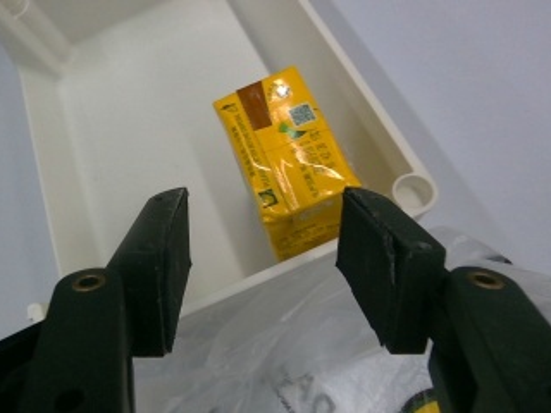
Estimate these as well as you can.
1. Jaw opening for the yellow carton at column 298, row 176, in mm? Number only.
36
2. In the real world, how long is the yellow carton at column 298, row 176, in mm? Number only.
75
